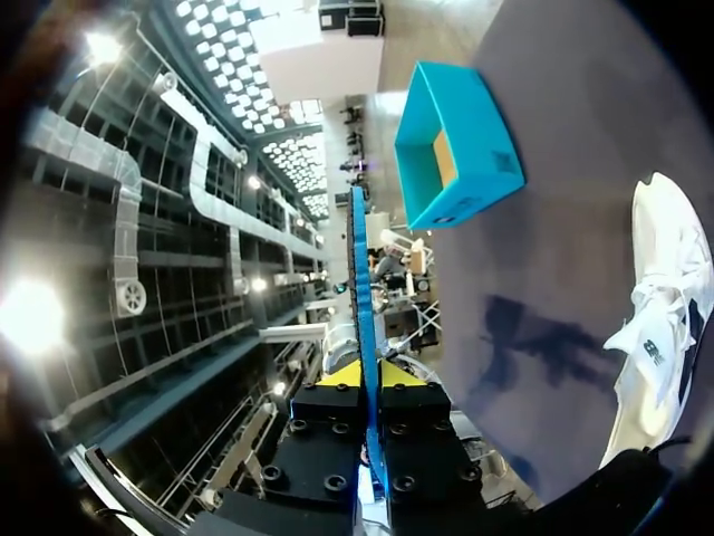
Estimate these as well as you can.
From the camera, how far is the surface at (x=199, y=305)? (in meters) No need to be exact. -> Looks like 4.62m.
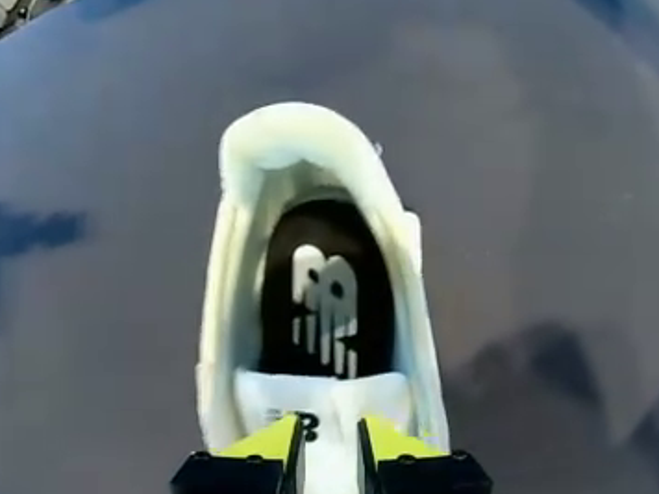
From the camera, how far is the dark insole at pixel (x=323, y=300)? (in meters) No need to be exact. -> Looks like 0.13m.
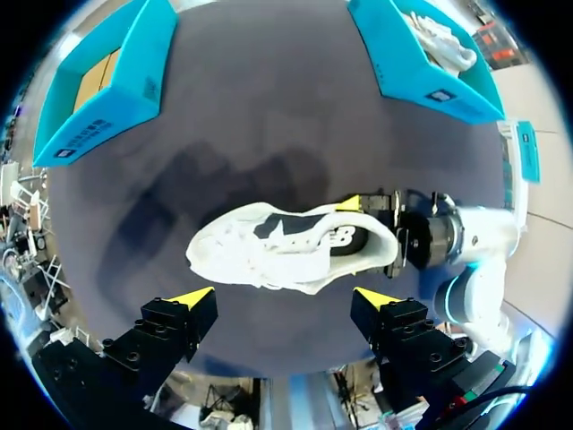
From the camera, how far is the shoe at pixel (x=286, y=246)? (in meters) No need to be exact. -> Looks like 0.21m.
